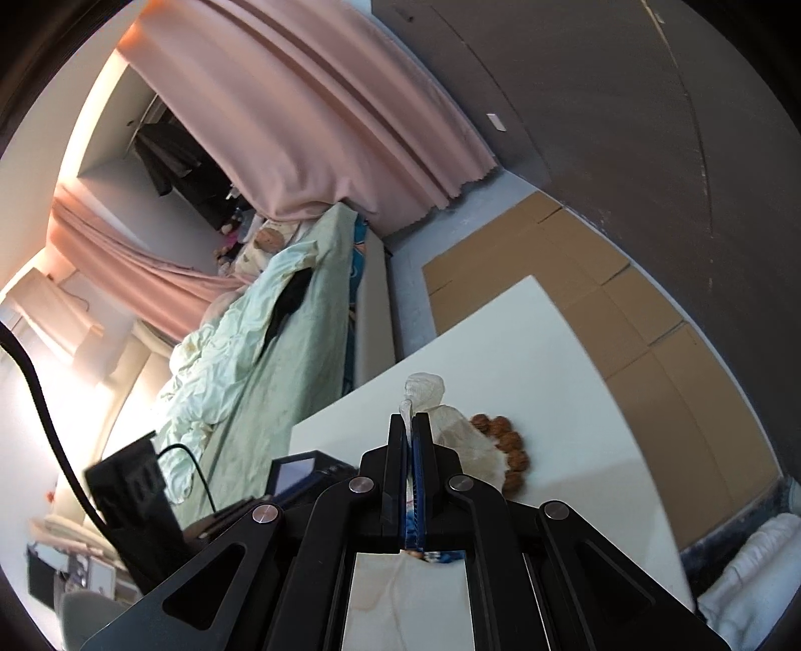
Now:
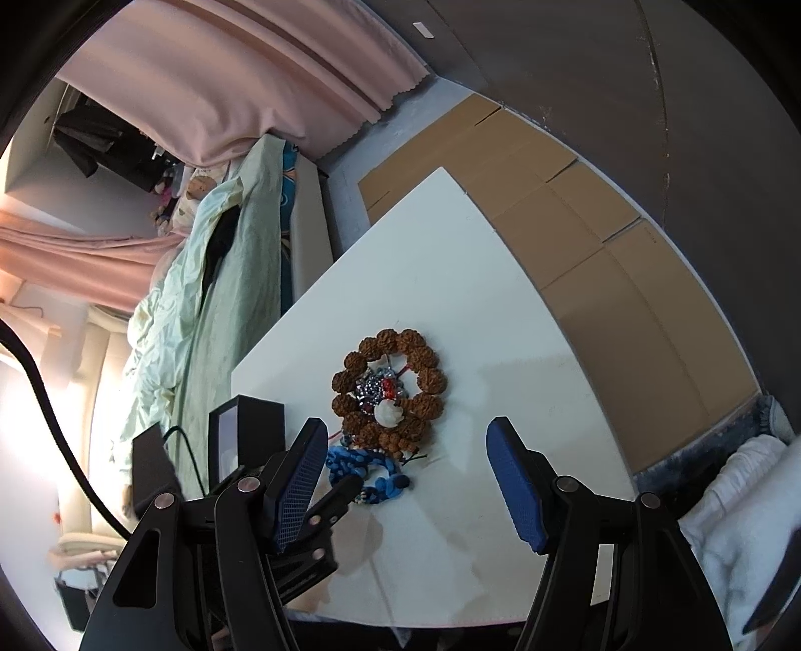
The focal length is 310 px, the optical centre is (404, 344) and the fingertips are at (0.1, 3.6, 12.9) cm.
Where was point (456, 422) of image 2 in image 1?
[533, 496]
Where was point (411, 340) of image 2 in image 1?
[504, 426]
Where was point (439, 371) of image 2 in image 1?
[525, 453]
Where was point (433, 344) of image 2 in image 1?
[521, 430]
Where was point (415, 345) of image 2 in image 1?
[506, 430]
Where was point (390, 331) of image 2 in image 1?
[483, 416]
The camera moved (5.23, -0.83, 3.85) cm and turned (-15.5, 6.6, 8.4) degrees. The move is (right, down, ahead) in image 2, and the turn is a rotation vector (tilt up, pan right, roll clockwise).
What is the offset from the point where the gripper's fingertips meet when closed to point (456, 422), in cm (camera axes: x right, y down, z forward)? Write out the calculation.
In image 1: (533, 496)
Lens distortion: too large to triangulate
Depth ~ 19.5 cm
Right of the camera = (x - centre x) * depth / focal length = (456 - 404) * 19.5 / 310 = 3.3 cm
Down from the camera = (y - centre y) * depth / focal length = (422 - 344) * 19.5 / 310 = 4.9 cm
Offset = (right, down, depth) - fingertips = (3.3, 4.9, 19.5) - (0.1, 3.6, 12.9) = (3.2, 1.3, 6.6) cm
Between the fingers? no
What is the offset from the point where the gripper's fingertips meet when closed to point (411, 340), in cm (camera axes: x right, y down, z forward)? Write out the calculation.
In image 1: (504, 426)
Lens distortion: too large to triangulate
Depth ~ 21.9 cm
Right of the camera = (x - centre x) * depth / focal length = (411 - 404) * 21.9 / 310 = 0.5 cm
Down from the camera = (y - centre y) * depth / focal length = (340 - 344) * 21.9 / 310 = -0.3 cm
Offset = (right, down, depth) - fingertips = (0.5, -0.3, 21.9) - (0.1, 3.6, 12.9) = (0.4, -3.9, 9.0) cm
Between the fingers? no
